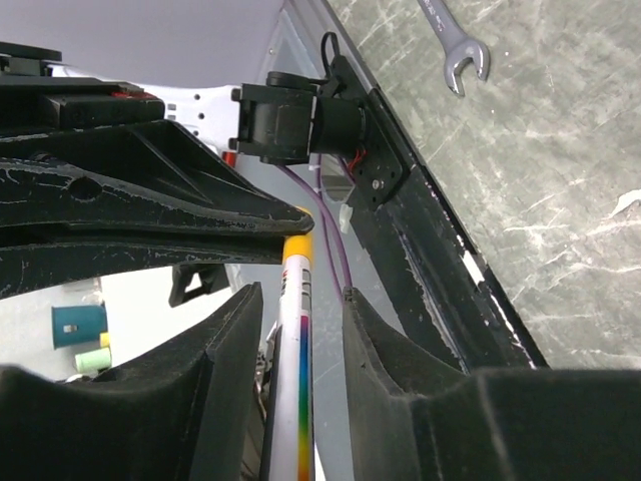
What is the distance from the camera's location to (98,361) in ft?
7.77

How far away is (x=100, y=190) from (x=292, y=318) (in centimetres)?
7.4

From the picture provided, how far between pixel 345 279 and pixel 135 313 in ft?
7.63

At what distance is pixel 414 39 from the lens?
1.411ft

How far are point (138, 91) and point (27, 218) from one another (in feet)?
0.24

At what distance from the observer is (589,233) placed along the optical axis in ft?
0.97

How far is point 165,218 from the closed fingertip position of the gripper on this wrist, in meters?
0.05

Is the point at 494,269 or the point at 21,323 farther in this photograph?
the point at 21,323

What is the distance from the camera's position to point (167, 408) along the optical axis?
0.05 meters

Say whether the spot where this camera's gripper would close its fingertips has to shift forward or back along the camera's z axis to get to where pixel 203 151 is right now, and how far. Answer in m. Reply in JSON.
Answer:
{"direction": "forward", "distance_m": 0.036}

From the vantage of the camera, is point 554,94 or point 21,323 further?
point 21,323

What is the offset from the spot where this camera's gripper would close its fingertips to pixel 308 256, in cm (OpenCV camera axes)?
(0.3, -1.2, 0.9)

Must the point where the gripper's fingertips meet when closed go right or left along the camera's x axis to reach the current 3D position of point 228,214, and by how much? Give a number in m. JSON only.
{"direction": "left", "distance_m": 0.027}

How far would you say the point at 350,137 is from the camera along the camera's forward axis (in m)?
0.48

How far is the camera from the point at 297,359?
11.4 centimetres

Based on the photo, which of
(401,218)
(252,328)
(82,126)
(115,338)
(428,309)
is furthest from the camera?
(115,338)

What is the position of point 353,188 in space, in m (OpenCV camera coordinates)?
(0.039, -0.062, 0.526)

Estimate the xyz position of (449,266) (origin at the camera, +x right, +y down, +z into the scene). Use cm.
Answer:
(11.9, 2.4, 40.3)

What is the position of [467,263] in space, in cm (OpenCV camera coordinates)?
(13.0, 2.0, 38.5)

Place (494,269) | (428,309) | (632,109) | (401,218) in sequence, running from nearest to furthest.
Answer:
(632,109) → (494,269) → (428,309) → (401,218)

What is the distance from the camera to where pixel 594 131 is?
0.946ft

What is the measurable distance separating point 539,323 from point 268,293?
0.50m

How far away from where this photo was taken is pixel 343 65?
1.713ft

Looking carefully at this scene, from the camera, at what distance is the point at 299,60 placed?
629 millimetres

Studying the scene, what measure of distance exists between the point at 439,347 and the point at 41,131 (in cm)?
36.4
